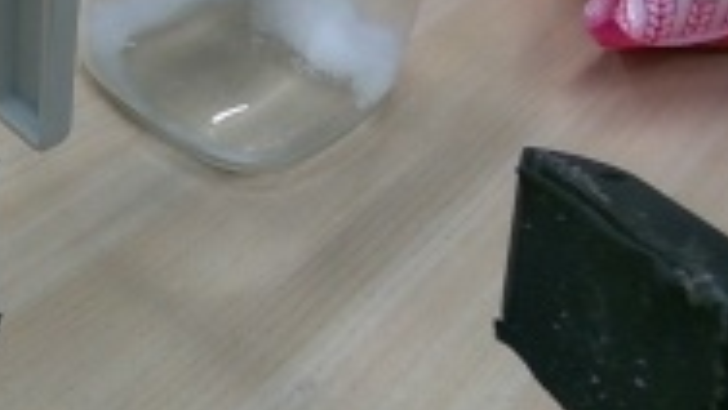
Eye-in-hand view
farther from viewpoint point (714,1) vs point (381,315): Point (714,1).
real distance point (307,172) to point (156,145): 0.044 metres.
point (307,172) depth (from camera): 0.213 metres.
